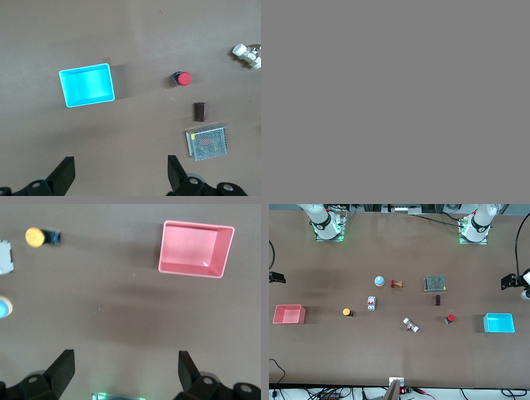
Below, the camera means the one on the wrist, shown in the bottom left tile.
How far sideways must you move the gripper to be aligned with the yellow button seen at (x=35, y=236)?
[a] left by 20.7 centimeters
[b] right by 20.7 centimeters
a
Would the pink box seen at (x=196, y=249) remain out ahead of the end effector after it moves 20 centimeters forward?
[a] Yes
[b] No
a
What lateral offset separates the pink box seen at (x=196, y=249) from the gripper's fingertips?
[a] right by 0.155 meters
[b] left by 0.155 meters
a
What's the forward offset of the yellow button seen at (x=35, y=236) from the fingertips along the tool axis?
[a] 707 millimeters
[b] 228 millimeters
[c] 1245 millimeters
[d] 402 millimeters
b
